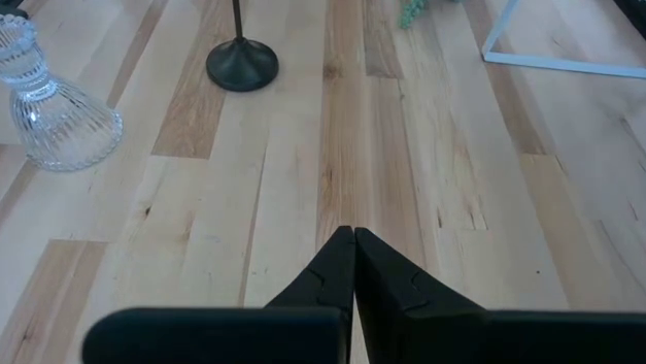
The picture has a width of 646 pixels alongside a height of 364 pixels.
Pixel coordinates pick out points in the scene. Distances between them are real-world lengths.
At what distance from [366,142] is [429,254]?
0.105 meters

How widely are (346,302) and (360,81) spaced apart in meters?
0.294

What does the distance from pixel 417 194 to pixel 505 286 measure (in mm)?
87

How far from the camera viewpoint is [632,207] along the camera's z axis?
272mm

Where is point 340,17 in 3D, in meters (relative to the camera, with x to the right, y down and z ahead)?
(0.020, -0.189, 0.383)

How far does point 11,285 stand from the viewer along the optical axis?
20.2 centimetres

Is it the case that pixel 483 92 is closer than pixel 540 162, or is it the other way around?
pixel 540 162

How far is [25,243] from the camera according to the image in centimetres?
21.6

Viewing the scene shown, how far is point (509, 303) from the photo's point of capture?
8.71 inches

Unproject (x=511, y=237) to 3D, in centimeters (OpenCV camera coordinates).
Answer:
(14.1, 4.2, 24.8)

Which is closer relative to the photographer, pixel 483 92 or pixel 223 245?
pixel 223 245

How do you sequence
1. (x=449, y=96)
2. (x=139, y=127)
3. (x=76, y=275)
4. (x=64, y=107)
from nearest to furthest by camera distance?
(x=76, y=275)
(x=64, y=107)
(x=139, y=127)
(x=449, y=96)

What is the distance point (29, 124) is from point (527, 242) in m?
0.365

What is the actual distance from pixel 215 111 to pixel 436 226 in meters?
0.205

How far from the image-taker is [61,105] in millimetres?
235

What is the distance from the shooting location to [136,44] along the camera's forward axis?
0.328 meters

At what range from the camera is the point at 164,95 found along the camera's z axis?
296 millimetres

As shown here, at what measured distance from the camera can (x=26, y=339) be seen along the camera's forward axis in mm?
188

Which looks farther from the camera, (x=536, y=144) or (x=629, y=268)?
(x=536, y=144)

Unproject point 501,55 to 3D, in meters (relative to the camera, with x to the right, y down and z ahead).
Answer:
(0.195, -0.139, 0.364)

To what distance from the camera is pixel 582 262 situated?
9.53 inches

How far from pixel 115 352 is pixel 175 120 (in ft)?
0.901

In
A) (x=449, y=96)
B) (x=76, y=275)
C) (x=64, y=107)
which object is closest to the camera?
(x=76, y=275)
